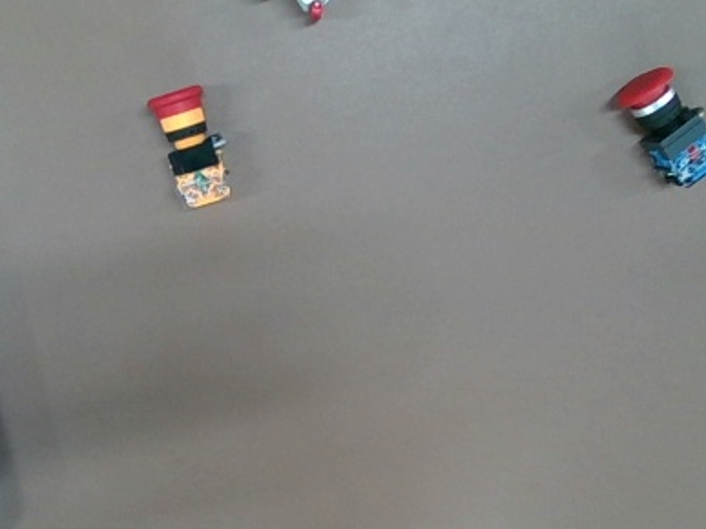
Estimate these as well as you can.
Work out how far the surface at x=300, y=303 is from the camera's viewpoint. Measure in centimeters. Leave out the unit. 52.3
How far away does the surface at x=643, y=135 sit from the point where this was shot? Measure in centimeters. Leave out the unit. 51.7
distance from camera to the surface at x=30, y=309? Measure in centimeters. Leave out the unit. 50.9
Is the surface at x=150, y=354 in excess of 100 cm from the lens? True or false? False.
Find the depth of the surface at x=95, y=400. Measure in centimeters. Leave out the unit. 52.6
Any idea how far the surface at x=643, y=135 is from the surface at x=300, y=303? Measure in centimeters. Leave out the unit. 27.2
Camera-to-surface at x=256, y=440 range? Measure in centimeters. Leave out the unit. 54.2
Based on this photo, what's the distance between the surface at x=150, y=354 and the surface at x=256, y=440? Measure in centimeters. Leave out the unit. 10.6
